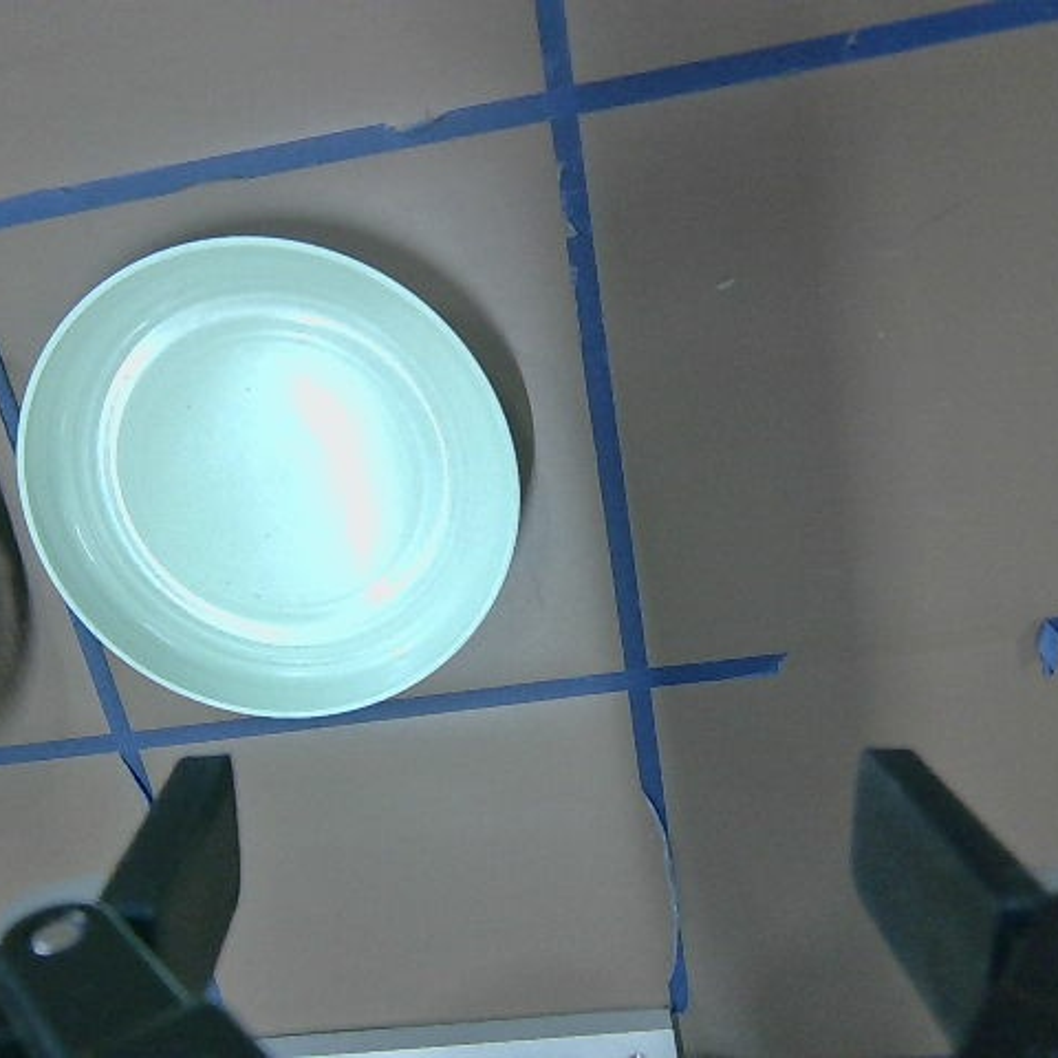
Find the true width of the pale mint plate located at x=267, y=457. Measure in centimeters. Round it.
20
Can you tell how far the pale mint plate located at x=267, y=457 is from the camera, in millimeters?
414
